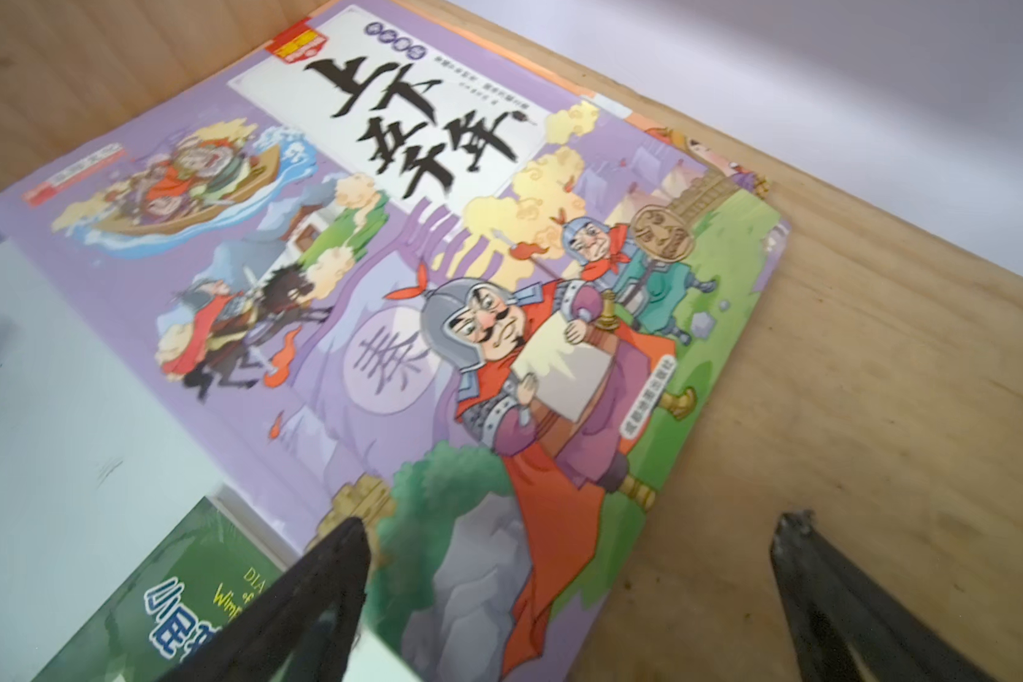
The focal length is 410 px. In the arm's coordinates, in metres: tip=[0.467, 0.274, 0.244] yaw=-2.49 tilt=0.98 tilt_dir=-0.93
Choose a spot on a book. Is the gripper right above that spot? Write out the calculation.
Book: at (423, 276)
Going straight down, the gripper lands at: (567, 543)
Error right in the image ≈ -0.048 m
Error up in the image ≈ 0.073 m
Image right, in the arm's axes = (cos(yaw), sin(yaw)) = (cos(-2.49), sin(-2.49)) = (-0.795, -0.606)
Image up, in the arm's axes = (-sin(yaw), cos(yaw)) = (0.606, -0.795)
Move = error right × image right + error up × image up = -0.048 × (-0.795, -0.606) + 0.073 × (0.606, -0.795) = (0.082, -0.029) m
New position = tip + move = (0.467, 0.274) + (0.082, -0.029) = (0.549, 0.245) m
Distance to move = √(0.082² + (-0.029)²) = 0.087 m
Lined up (within 0.02 m)? 0.087 ≥ 0.02, so no
